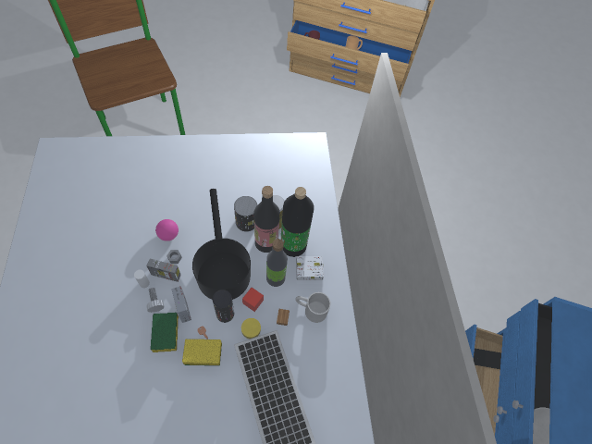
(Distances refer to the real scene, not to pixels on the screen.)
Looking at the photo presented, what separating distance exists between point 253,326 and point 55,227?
28.66 inches

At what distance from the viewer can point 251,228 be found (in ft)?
4.788

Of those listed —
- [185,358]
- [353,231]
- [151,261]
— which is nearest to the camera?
[185,358]

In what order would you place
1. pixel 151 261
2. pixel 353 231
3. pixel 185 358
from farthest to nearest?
1. pixel 353 231
2. pixel 151 261
3. pixel 185 358

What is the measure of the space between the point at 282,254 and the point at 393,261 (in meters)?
0.374

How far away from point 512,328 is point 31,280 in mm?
1708

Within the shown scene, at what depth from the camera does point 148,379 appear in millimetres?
1218

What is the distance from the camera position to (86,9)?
2.157 meters

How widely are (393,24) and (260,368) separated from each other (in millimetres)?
1989

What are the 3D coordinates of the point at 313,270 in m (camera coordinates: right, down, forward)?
(0.053, 0.152, 1.388)

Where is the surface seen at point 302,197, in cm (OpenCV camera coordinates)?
(1.6, -6.6, 119.1)

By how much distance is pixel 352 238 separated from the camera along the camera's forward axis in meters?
1.932

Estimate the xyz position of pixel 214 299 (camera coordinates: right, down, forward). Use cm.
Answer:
(-22.2, 21.0, 120.7)

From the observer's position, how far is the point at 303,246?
139.8cm

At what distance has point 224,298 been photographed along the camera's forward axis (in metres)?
1.211

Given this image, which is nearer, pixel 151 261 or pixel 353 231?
pixel 151 261

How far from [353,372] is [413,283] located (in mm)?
305

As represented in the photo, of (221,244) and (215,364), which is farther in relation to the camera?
(221,244)

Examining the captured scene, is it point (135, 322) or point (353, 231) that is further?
point (353, 231)

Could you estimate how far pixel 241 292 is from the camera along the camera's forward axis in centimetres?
135.1

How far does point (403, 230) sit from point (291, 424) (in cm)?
61.1

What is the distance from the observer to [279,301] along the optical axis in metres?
1.358

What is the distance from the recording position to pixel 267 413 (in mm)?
1179
